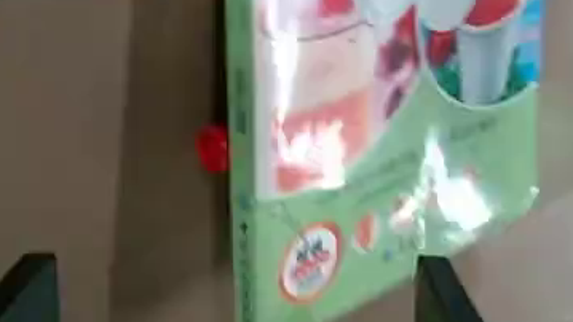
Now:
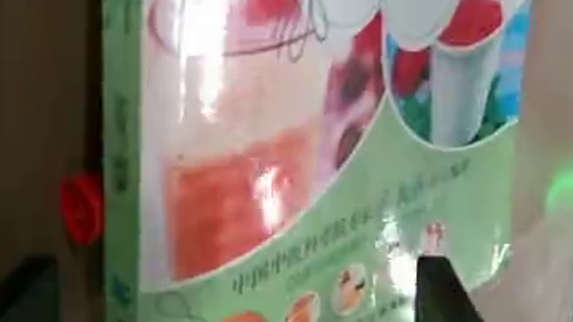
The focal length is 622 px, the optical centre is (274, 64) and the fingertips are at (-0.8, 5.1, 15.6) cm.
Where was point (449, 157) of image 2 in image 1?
[477, 113]
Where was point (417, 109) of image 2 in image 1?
[448, 76]
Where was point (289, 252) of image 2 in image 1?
[354, 180]
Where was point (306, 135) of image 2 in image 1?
[363, 95]
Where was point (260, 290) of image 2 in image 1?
[335, 206]
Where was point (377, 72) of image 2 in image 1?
[414, 48]
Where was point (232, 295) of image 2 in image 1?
[315, 208]
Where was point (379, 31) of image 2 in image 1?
[413, 17]
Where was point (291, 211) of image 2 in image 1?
[354, 150]
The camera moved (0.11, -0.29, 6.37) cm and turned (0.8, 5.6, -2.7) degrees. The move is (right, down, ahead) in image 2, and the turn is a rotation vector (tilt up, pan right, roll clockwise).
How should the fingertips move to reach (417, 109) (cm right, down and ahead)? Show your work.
Match in image 1: (448, 76)
Lens distortion: small
Without the rotation = (448, 76) rotated by (-0.8, -5.6, 2.7) degrees = (383, 91)
Parallax in x = 383 - 417 = -34 px
Pixels from centre = 383 - 274 = 109 px
Depth = (focal length * move right - pixels from centre * move ahead) / parallax = (622 * 0.11 - 109 * 6.37) / (-34) = (68.42 - 694.33) / (-34) = -625.91 / (-34) = 18.4 cm
Right of the camera = (x - centre x) * depth / focal length = (417 - 274) * 18.4 / 622 = 4.2 cm
Down from the camera = (y - centre y) * depth / focal length = (109 - 64) * 18.4 / 622 = 1.3 cm
From the fingertips = (right, down, depth) - fingertips = (4.2, 1.3, 18.4) - (-0.8, 5.1, 15.6) = (5.0, -3.8, 2.8) cm
Between the fingers? no
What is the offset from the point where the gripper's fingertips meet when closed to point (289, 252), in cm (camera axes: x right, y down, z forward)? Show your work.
Match in image 1: (354, 180)
Lens distortion: small
Without the rotation = (354, 180) rotated by (-0.8, -5.6, 2.7) degrees = (287, 190)
Parallax in y = 190 - 252 = -62 px
Pixels from centre = 190 - 64 = 126 px
Depth = (focal length * move down - pixels from centre * move ahead) / parallax = (622 * (-0.29) - 126 * 6.37) / (-62) = (-180.38 - 802.62) / (-62) = -983 / (-62) = 15.9 cm
Right of the camera = (x - centre x) * depth / focal length = (289 - 274) * 15.9 / 622 = 0.4 cm
Down from the camera = (y - centre y) * depth / focal length = (252 - 64) * 15.9 / 622 = 4.8 cm
From the fingertips = (right, down, depth) - fingertips = (0.4, 4.8, 15.9) - (-0.8, 5.1, 15.6) = (1.2, -0.3, 0.3) cm
Between the fingers? yes
